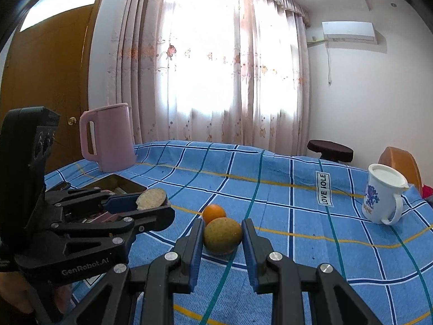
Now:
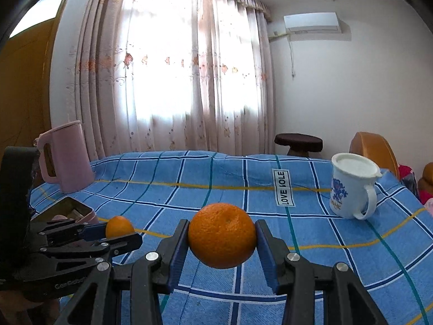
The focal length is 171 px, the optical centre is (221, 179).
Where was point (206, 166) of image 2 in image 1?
[256, 161]
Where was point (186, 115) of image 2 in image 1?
[225, 112]
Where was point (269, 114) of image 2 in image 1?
[304, 119]
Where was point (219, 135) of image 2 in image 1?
[254, 134]
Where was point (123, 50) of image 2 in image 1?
[166, 41]
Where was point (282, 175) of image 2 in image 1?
[324, 177]
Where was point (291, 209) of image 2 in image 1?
[330, 209]
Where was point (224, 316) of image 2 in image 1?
hidden
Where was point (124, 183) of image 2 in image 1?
[170, 169]
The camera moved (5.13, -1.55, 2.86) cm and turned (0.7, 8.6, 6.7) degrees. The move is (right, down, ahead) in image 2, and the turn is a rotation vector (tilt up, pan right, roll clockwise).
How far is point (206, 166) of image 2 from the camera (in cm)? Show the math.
Same point in image 1: (256, 161)
Lens distortion: small
Corrected for the turn = (256, 161) rotated by (-0.7, -8.6, -6.7) degrees = (228, 161)
Shift in x = 228 − 206 = 22 px
Pixels from centre = 228 − 221 = 7 px
Depth = (focal length × move right − pixels from centre × move ahead) ÷ shift = (171 × 5.13 − 7 × 2.86) ÷ 22 = (877.23 − 20.02) ÷ 22 = 857.21 ÷ 22 = 39.0 cm
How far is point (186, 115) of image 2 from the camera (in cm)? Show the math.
Same point in image 1: (225, 112)
Lens distortion: small
Corrected for the turn = (225, 112) rotated by (-0.7, -8.6, -6.7) degrees = (191, 115)
Shift in x = 191 − 186 = 5 px, too small to triangulate
Depth by eye ≈ 139.1 cm
